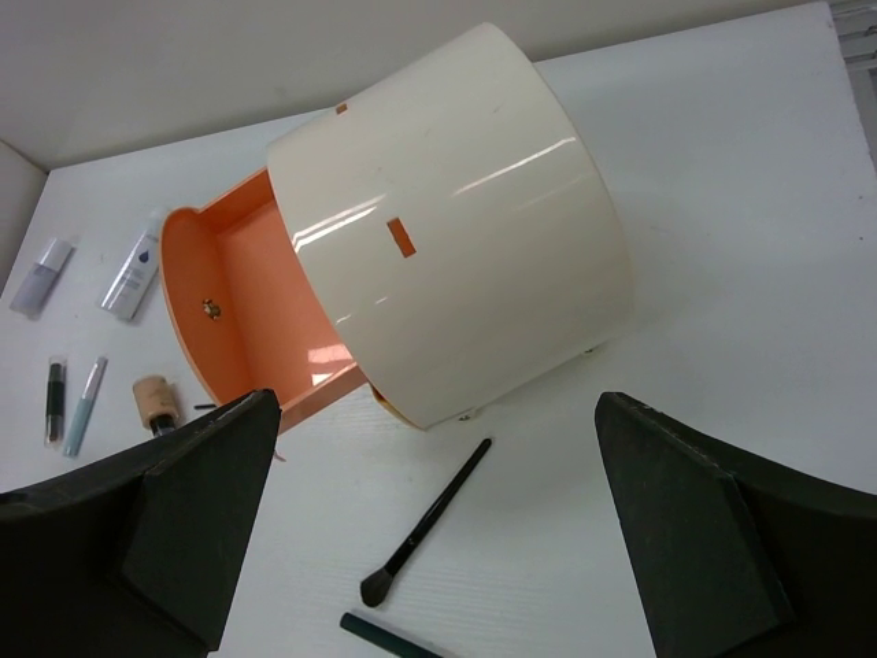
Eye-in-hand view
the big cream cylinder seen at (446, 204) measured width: 162 millimeters
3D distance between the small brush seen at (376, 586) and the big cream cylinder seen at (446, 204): 332 millimeters
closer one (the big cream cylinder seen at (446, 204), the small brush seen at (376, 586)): The big cream cylinder
